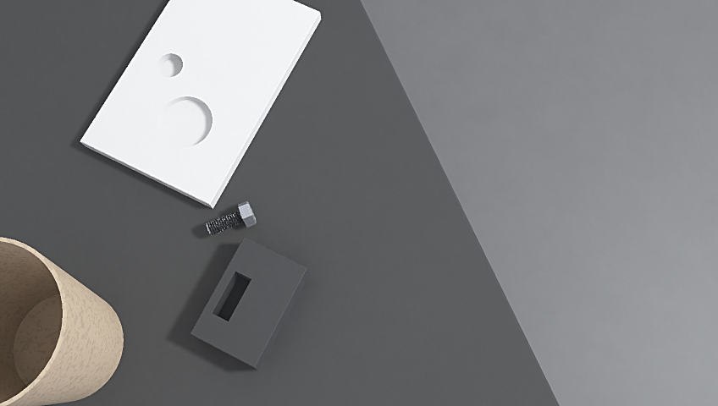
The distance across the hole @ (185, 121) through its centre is 1.5 inches.
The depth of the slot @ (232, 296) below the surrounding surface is 0.6 inches.
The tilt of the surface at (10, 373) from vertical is 5 degrees.
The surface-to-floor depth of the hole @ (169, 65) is 0.3 inches.
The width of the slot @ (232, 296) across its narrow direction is 0.5 inches.
